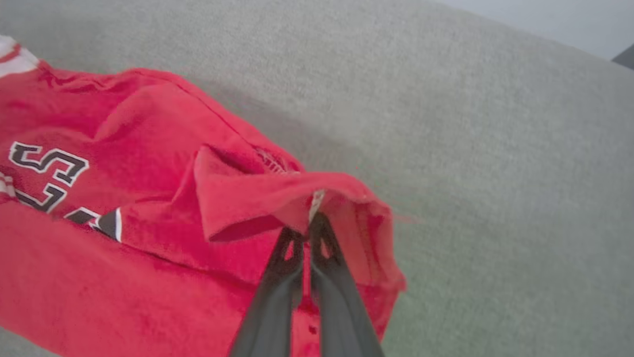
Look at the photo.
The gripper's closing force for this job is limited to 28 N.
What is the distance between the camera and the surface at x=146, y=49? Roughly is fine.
The surface at x=146, y=49 sits about 25 centimeters away.
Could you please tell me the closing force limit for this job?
28 N
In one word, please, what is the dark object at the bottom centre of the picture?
Gripper
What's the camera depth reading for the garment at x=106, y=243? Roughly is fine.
Roughly 19 centimeters.
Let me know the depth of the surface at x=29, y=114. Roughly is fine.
I'd estimate 22 centimeters.
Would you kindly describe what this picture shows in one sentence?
A dark gripper is holding part of a red garment with black and white lettering, which lies on a grey surface.
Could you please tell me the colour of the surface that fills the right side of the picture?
Grey
